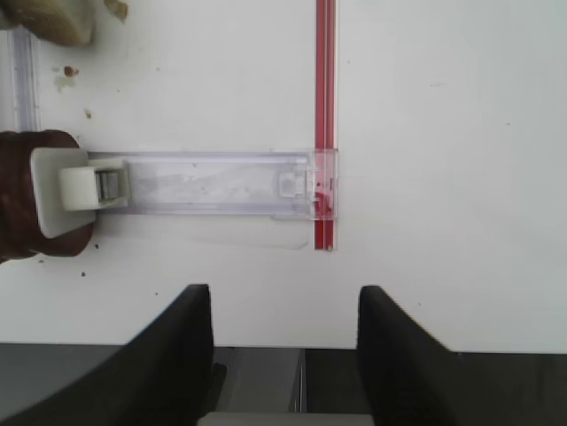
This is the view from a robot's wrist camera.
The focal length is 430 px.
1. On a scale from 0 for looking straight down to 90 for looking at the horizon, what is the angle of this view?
9 degrees.
